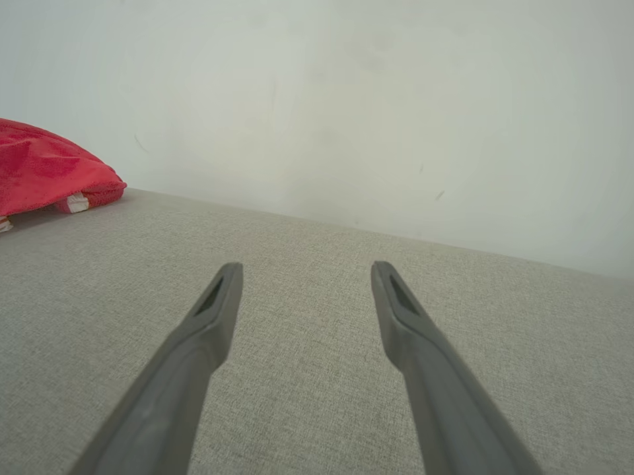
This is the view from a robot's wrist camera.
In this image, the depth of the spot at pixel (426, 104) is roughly 16 inches.
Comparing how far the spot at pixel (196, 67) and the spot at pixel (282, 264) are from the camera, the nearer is the spot at pixel (282, 264).
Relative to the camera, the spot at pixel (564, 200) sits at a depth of 15 inches.
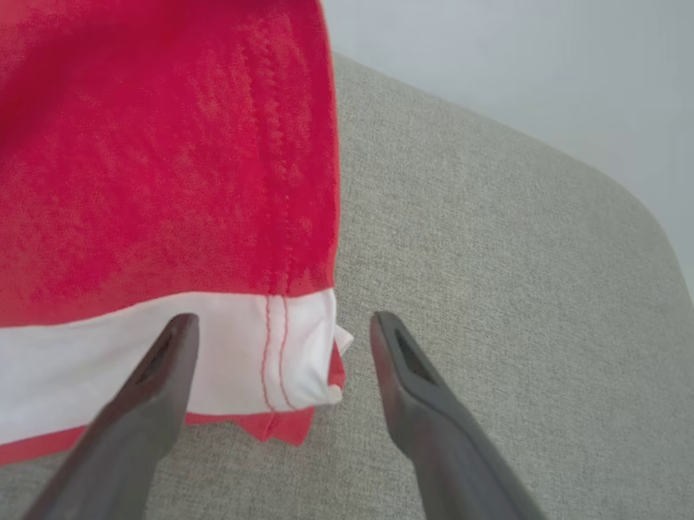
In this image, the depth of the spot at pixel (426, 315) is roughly 7 inches.
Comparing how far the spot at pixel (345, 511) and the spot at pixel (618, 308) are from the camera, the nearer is the spot at pixel (345, 511).
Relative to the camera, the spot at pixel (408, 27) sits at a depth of 15 inches.
